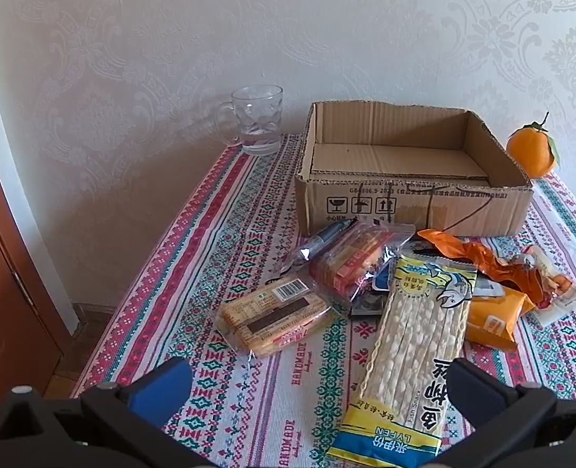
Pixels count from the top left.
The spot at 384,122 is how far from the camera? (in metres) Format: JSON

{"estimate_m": 0.577}

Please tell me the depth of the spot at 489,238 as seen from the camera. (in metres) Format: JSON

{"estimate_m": 0.406}

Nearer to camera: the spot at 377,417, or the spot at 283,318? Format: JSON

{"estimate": "spot at 377,417"}

